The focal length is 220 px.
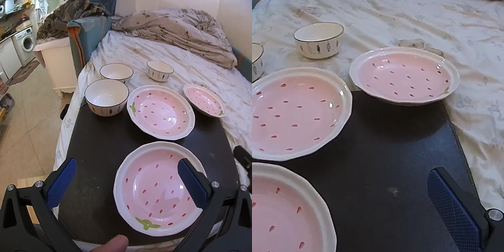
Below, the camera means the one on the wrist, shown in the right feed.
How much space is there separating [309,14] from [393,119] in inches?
17.53

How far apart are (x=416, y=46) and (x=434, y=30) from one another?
9.1 centimetres

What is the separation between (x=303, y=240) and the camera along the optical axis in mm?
200

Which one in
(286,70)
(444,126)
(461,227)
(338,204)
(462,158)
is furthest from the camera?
(286,70)

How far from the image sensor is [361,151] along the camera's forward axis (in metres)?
0.29

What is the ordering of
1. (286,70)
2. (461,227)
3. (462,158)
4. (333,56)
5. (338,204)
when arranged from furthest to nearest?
(333,56) > (286,70) > (462,158) > (338,204) > (461,227)

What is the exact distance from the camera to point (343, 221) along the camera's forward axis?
22.8 centimetres

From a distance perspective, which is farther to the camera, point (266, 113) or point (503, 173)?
point (266, 113)

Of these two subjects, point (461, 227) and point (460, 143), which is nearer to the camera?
point (461, 227)

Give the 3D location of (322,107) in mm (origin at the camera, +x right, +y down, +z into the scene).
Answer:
(-88, -29, 336)

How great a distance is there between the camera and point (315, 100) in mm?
345

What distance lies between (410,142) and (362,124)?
0.247 feet

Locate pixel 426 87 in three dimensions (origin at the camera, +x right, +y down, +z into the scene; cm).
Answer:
(8.7, -6.5, 37.5)

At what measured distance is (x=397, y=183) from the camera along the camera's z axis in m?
0.26

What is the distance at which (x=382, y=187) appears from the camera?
258mm

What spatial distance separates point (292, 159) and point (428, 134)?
0.19 meters

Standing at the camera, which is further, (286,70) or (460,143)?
(286,70)

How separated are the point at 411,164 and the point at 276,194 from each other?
0.17 m

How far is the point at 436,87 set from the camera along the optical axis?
374 mm

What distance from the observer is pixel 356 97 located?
14.22 inches

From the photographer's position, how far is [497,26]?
552mm

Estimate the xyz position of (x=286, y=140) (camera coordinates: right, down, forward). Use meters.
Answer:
(-0.128, 0.023, 0.291)

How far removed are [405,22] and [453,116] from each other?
316 mm
